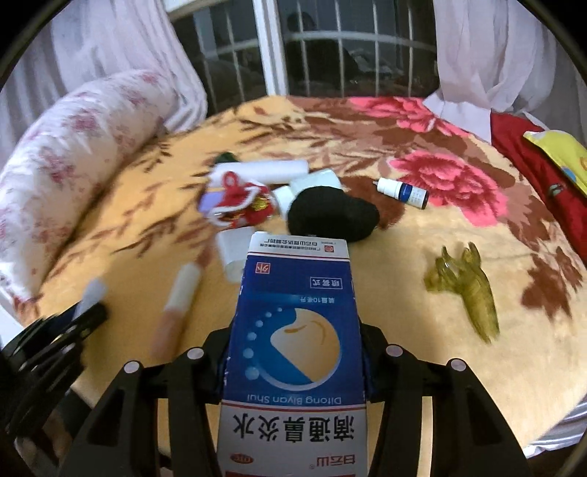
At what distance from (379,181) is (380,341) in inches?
8.56

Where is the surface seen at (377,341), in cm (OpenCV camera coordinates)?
(3.2, 3.4, 8.0)

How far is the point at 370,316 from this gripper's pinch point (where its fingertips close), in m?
0.052

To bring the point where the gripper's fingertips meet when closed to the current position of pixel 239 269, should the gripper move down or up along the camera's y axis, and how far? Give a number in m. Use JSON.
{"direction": "up", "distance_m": 0.025}

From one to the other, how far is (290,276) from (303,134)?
369mm

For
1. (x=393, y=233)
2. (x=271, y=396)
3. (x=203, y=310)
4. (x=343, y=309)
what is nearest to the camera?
(x=271, y=396)

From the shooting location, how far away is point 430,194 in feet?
0.804

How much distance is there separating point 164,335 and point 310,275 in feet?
0.355

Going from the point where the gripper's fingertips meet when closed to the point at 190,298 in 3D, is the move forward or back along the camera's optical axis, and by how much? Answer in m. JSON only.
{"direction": "forward", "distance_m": 0.025}

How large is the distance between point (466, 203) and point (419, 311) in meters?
0.199

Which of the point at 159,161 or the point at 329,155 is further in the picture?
the point at 159,161

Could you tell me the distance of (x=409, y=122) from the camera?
388 mm

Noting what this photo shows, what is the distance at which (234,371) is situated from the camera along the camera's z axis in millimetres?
66

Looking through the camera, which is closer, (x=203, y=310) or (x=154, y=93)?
(x=203, y=310)

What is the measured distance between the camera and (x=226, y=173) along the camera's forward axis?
0.740ft

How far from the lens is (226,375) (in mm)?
65

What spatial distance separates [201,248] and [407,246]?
20.6 centimetres

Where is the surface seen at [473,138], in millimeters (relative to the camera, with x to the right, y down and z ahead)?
(402, -262, 337)

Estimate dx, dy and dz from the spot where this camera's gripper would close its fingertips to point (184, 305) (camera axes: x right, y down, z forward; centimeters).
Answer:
(-8.1, 0.0, 1.6)

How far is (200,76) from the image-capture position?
21.20 inches

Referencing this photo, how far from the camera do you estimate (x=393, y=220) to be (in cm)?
22.9

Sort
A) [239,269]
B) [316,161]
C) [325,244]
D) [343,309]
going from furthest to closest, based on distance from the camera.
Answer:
[316,161], [239,269], [325,244], [343,309]

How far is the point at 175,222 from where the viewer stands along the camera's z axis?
254 millimetres

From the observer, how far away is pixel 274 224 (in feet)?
0.779

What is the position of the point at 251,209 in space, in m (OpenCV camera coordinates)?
(-0.044, -0.044, 0.218)

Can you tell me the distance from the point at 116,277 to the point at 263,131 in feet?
1.218

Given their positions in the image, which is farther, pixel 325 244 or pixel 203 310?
pixel 203 310
